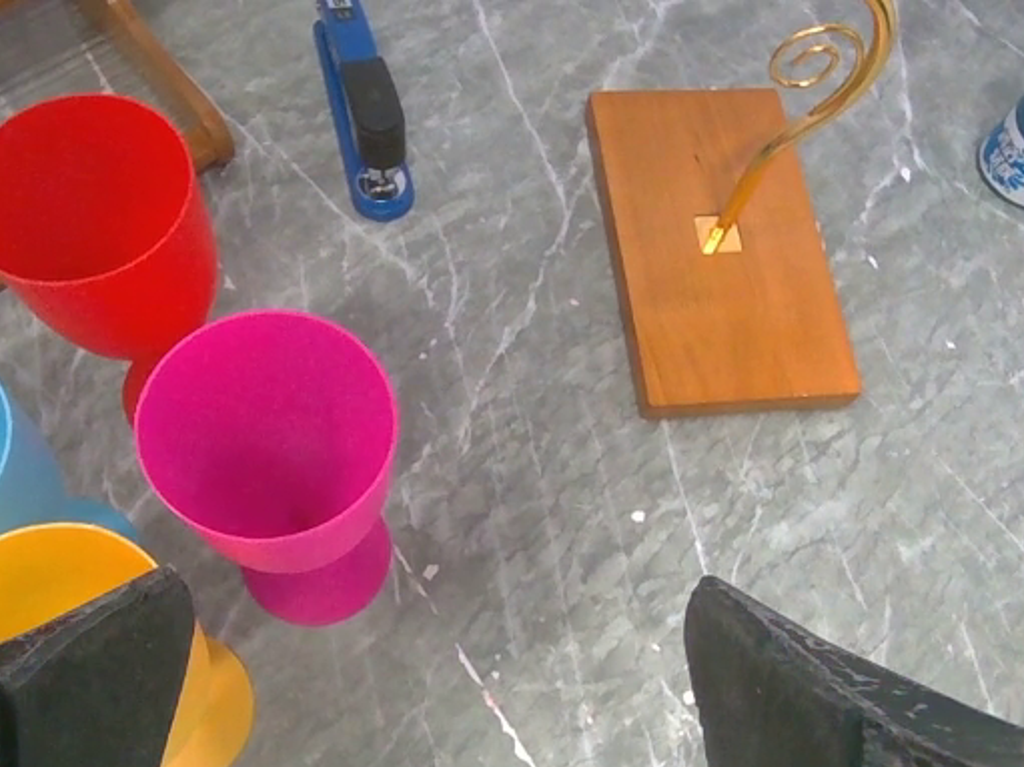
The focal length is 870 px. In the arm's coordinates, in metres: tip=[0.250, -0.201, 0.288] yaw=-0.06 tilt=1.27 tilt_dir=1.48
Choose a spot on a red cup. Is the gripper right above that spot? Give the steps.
Red cup: pixel (87, 221)
Spot straight below the gripper: (411, 744)
Offset right in the picture: about -0.144 m
Offset up in the picture: about 0.198 m
Picture right, in the arm's axes = (cos(yaw), sin(yaw)) = (cos(-0.06), sin(-0.06)) = (0.998, -0.060)
Picture up, in the arm's axes = (-sin(yaw), cos(yaw)) = (0.060, 0.998)
Move = offset right * picture right + offset up * picture up = -0.144 * (0.998, -0.060) + 0.198 * (0.060, 0.998) = (-0.132, 0.206) m
Target = tip + move = (0.250, -0.201) + (-0.132, 0.206) = (0.118, 0.005) m
Length of the move = sqrt((-0.132)^2 + 0.206^2) = 0.245 m
Lined up (within 0.02 m)? 0.245 >= 0.02, so no
